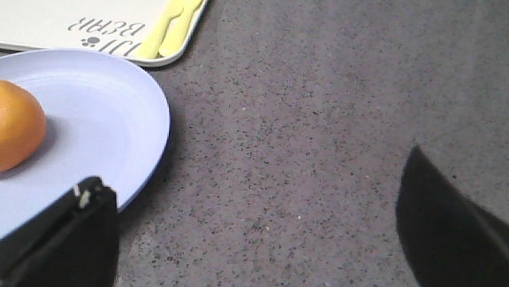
Q1. Seen through the back of a slide of this image, which side holds the plate @ (105, 107), right or left? Format: JSON
A1. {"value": "right"}

Q2. Gust hitting the orange @ (5, 117) on its outward-facing side: would it move left or right in the photo? Format: JSON
A2. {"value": "right"}

Q3. On a centred gripper, which side is a bumper pad against the plate @ (105, 107) least needed, left or right? Format: JSON
A3. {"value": "right"}

